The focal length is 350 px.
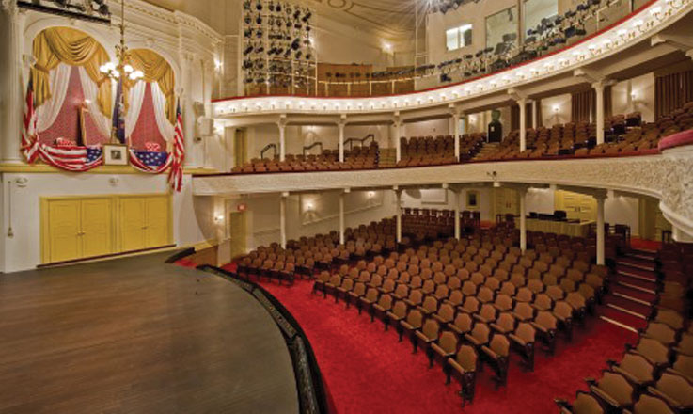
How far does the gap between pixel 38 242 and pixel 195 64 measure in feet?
27.7

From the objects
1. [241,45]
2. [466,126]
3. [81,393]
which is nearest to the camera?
[81,393]

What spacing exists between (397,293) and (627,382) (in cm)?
531

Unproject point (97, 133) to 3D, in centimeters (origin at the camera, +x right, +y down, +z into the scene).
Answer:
(-813, -241, 1134)

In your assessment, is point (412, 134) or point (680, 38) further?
point (412, 134)

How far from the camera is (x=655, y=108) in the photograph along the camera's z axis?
45.9 ft

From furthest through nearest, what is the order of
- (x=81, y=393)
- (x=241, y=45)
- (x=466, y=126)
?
(x=466, y=126), (x=241, y=45), (x=81, y=393)

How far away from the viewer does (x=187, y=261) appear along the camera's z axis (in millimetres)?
12773

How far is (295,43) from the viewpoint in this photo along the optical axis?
1728 centimetres

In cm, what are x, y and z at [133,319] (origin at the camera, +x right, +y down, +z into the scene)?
(-382, 201, 622)

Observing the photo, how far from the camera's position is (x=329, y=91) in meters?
19.5

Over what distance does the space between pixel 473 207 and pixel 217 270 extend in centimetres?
1657

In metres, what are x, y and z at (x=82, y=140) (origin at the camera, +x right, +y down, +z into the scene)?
(-8.32, -2.09, 10.95)

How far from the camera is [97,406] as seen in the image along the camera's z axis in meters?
3.82

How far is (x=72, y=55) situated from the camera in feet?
35.2

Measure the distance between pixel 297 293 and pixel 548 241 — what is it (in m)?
8.80

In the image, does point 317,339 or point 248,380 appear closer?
point 248,380

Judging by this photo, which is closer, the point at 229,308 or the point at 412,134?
the point at 229,308

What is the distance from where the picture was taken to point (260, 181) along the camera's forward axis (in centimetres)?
1406

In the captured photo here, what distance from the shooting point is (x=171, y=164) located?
1304 cm

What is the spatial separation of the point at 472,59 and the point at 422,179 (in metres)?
7.90

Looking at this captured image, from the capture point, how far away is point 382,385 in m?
6.12

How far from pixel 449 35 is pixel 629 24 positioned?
42.2 feet
